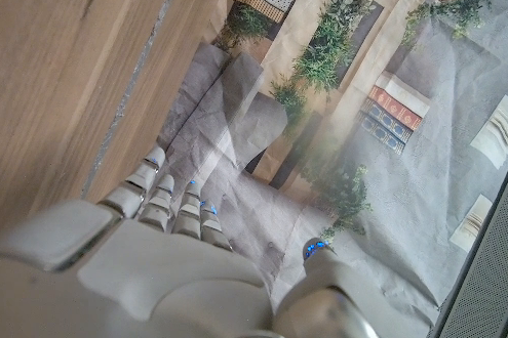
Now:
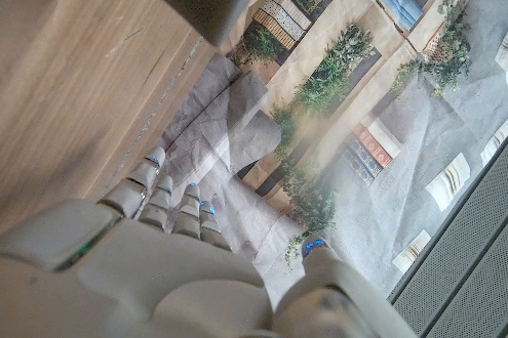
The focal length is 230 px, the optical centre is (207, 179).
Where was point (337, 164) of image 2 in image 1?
[357, 136]
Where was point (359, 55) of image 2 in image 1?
[358, 13]
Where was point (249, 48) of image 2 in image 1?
[235, 30]
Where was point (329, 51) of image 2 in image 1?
[324, 15]
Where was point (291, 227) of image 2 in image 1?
[319, 219]
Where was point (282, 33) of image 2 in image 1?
[268, 7]
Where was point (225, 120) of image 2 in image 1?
[222, 112]
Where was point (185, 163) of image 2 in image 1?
[185, 165]
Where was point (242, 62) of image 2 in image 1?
[230, 46]
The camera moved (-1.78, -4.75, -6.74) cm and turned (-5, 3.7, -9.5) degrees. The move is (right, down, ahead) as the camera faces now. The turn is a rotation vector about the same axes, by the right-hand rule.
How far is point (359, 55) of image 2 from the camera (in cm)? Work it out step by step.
Same point in image 1: (358, 13)
Lens distortion: small, but non-square pixels can throw off triangulation
Depth by eye ≈ 59.2 cm
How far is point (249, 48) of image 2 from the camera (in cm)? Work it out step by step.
Same point in image 1: (235, 30)
Lens distortion: small, but non-square pixels can throw off triangulation
Depth by eye ≈ 56.3 cm
